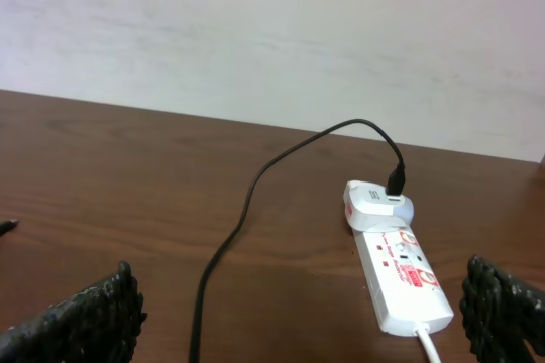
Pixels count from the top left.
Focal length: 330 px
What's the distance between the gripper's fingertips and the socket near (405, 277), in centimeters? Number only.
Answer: 23.6
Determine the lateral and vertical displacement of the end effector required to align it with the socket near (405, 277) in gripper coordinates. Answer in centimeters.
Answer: 10.0 right, 13.5 down
